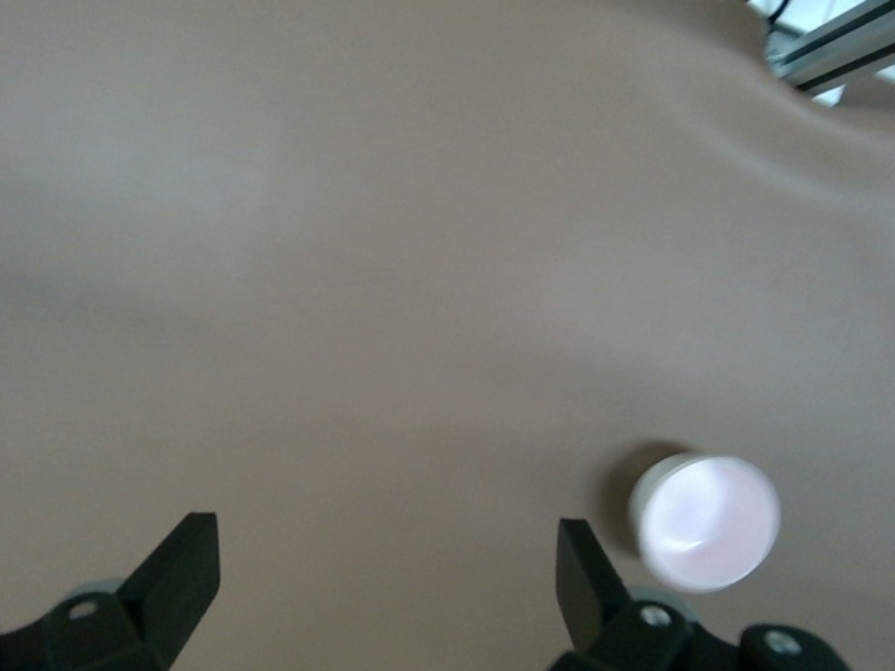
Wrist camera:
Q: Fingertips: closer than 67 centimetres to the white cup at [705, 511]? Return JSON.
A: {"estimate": true}
